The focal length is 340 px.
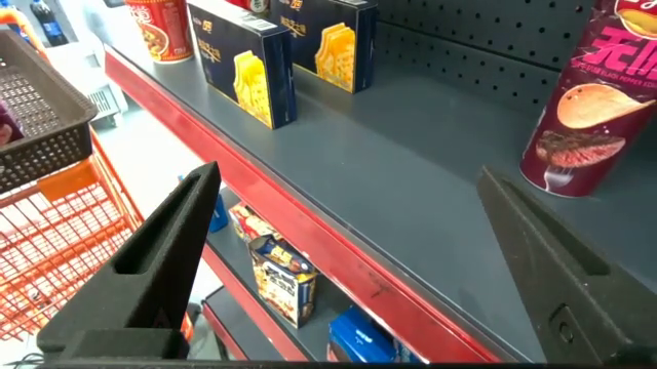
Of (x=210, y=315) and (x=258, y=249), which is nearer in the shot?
(x=258, y=249)

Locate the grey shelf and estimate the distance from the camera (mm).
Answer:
[412, 175], 340 mm

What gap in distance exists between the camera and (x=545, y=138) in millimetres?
285

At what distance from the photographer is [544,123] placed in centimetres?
28.4

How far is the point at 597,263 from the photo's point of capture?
0.265ft

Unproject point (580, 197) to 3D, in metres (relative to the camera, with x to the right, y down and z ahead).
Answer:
(0.233, 0.016, 0.311)

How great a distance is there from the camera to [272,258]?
55.0cm

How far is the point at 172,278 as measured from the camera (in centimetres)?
8.4

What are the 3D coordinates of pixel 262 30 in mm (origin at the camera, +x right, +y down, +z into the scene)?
(-66, -151, 337)

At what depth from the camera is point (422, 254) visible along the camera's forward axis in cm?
27.3

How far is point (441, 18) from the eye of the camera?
1.494ft

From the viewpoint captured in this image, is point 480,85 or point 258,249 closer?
point 480,85

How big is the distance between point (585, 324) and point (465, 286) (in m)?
0.195

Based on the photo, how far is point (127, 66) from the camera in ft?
1.744

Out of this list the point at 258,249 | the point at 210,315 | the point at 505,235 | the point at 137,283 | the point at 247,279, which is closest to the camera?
the point at 137,283

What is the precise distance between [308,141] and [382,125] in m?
0.092

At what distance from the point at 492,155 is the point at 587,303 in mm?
317

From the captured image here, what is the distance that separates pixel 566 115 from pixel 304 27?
34.5cm
